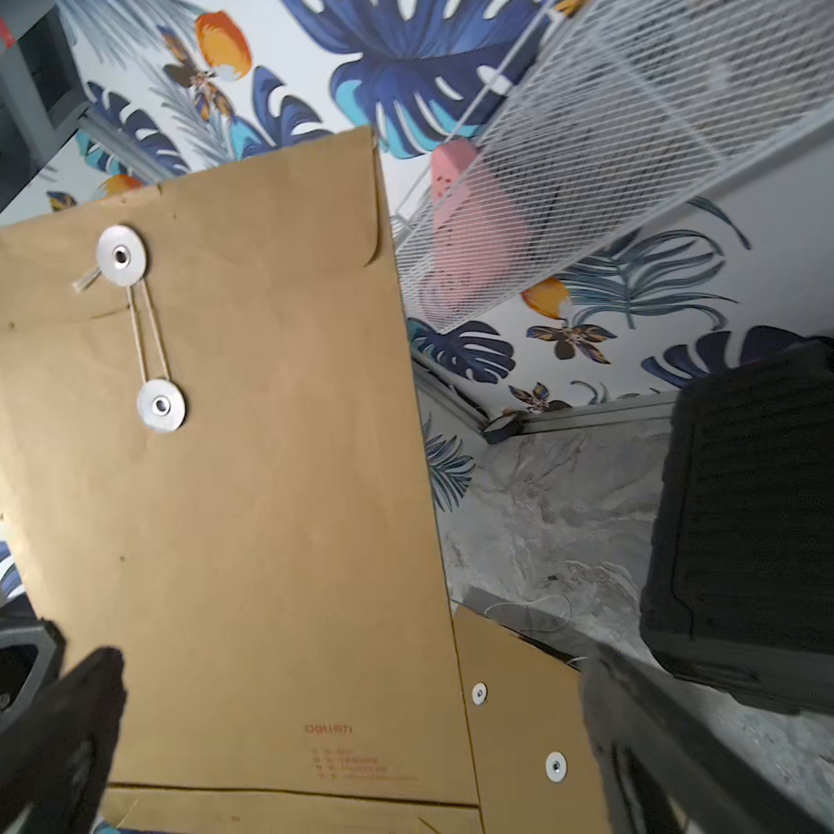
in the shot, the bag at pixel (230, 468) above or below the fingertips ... Above.
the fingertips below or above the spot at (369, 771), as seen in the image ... Above.
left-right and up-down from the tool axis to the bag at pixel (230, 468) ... Left: 0.061 m, then down: 0.033 m.
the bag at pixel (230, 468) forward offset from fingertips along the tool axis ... 0.120 m.
